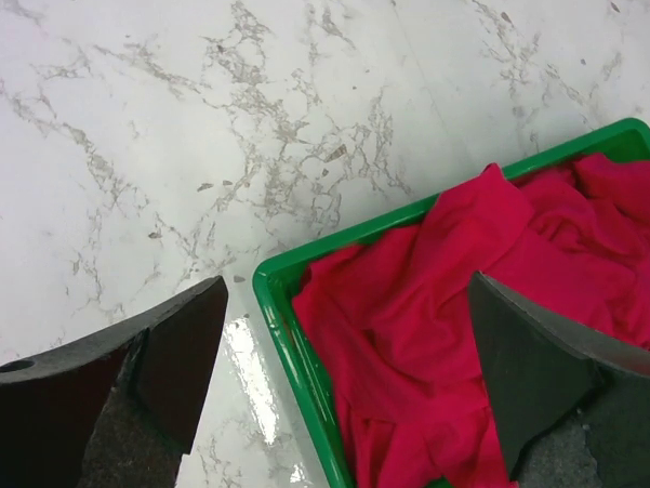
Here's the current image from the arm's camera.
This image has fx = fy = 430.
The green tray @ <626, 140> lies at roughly 384 millimetres from the camera.
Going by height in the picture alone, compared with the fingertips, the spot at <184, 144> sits higher.
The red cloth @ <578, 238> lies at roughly 354 millimetres from the camera.
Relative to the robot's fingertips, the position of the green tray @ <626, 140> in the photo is higher.
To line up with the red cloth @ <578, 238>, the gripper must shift right.
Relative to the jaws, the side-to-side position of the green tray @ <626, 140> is 256 millimetres to the right.
